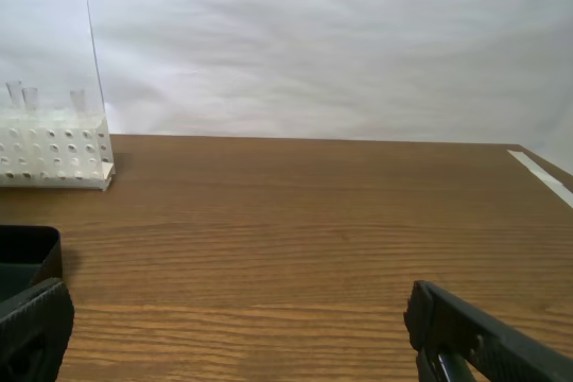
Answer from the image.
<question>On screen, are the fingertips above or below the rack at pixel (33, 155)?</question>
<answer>Below</answer>
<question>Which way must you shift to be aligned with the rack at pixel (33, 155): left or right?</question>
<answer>Left</answer>
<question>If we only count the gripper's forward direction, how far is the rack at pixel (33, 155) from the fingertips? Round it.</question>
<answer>31 cm</answer>
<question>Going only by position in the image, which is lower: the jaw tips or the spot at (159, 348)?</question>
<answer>The spot at (159, 348)</answer>
